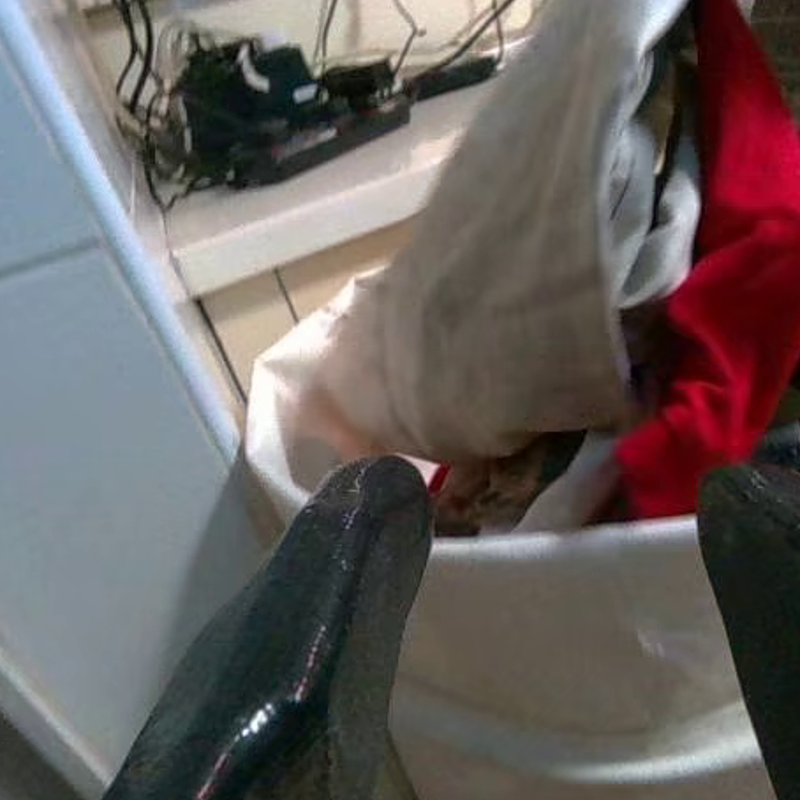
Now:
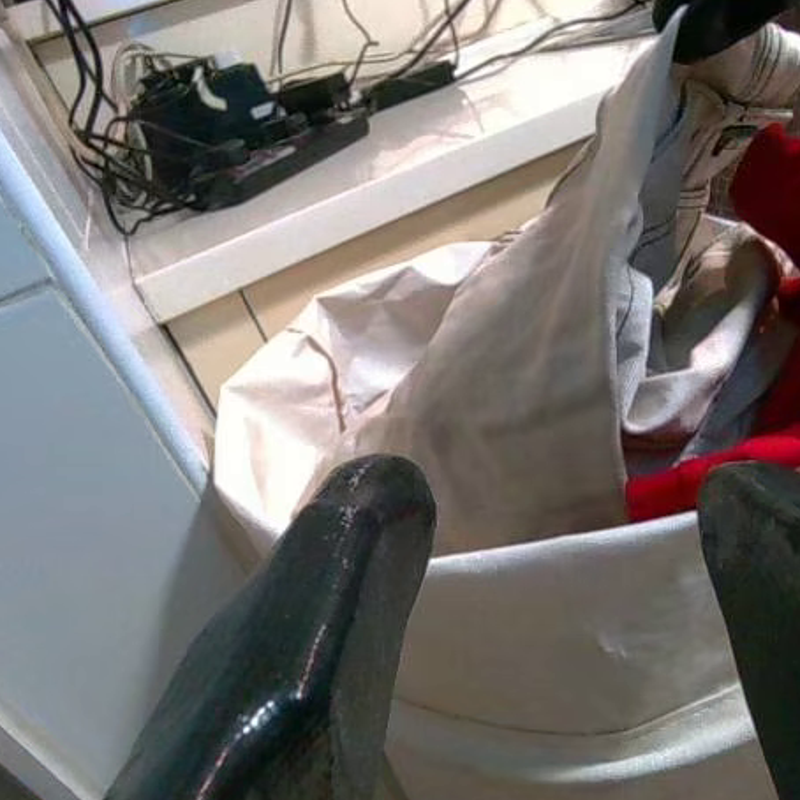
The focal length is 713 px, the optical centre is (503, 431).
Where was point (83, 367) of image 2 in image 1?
[124, 330]
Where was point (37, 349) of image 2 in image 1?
[81, 309]
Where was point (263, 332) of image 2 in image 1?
[294, 311]
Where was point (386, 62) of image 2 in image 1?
[431, 53]
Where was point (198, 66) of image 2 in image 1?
[244, 45]
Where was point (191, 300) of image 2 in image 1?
[226, 275]
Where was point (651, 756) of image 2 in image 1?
[678, 760]
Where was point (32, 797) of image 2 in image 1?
[42, 760]
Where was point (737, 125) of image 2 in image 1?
moved
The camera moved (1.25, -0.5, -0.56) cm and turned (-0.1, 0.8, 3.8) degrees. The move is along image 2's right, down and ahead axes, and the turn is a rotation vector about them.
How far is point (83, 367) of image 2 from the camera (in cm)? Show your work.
In image 1: (124, 330)
Lens distortion: small
Corrected for the turn = (124, 330) rotated by (0.1, -0.8, -3.8) degrees = (105, 354)
Parallax in x = 105 − 83 = 22 px
Pixels from centre = 105 − 503 = -398 px
Depth = (focal length × move right − pixels from centre × move ahead) ÷ parallax = (713 × 1.25 − (-398) × (-0.56)) ÷ 22 = (891.25 − 222.88) ÷ 22 = 668.37 ÷ 22 = 30.4 cm
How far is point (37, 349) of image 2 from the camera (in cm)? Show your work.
In image 1: (81, 309)
Lens distortion: small
Corrected for the turn = (81, 309) rotated by (0.1, -0.8, -3.8) degrees = (60, 335)
Parallax in x = 60 − 37 = 23 px
Pixels from centre = 60 − 503 = -443 px
Depth = (focal length × move right − pixels from centre × move ahead) ÷ parallax = (713 × 1.25 − (-443) × (-0.56)) ÷ 23 = (891.25 − 248.08) ÷ 23 = 643.17 ÷ 23 = 28.0 cm
